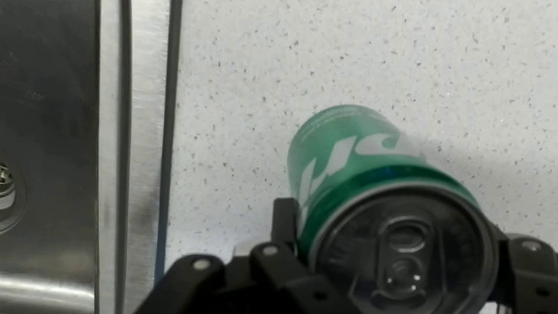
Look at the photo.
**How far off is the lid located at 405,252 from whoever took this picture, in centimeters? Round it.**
12 centimeters

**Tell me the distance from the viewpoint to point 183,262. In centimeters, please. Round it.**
12 centimeters

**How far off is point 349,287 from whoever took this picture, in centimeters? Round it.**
12 centimeters

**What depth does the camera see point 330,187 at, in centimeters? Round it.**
13 centimeters

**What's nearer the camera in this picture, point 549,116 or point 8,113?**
Point 549,116

